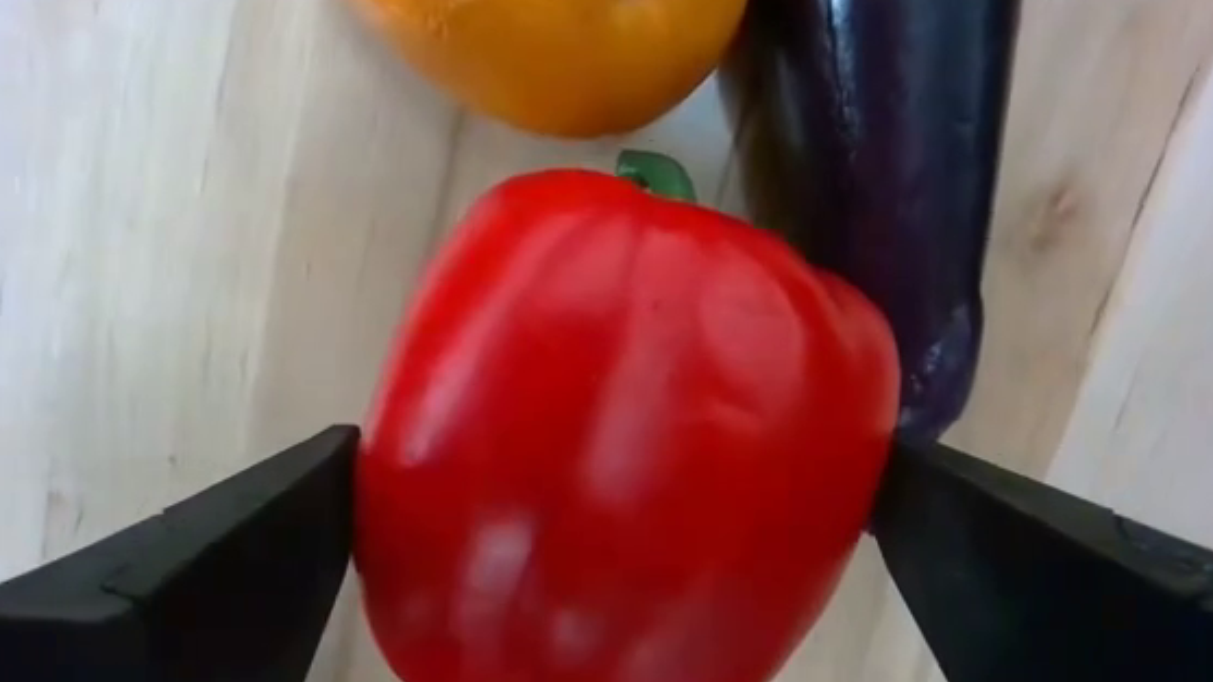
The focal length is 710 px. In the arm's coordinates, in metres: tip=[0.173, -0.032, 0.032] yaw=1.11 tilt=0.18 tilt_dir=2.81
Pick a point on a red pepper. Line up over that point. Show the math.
Red pepper: pixel (634, 369)
Going straight down, the gripper lands at: (615, 454)
Gap right in the picture ≈ 0.001 m
Gap up in the picture ≈ 0.019 m
Picture right, in the arm's axes = (cos(yaw), sin(yaw)) = (cos(1.11), sin(1.11)) = (0.445, 0.896)
Picture up, in the arm's axes = (-sin(yaw), cos(yaw)) = (-0.896, 0.445)
Move = gap right × picture right + gap up × picture up = 0.001 × (0.445, 0.896) + 0.019 × (-0.896, 0.445) = (-0.017, 0.009) m
New position = tip + move = (0.173, -0.032) + (-0.017, 0.009) = (0.156, -0.023) m
Distance to move = √((-0.017)² + 0.009²) = 0.019 m
Lined up to begin with (within 0.02 m)? 0.019 < 0.02, so yes
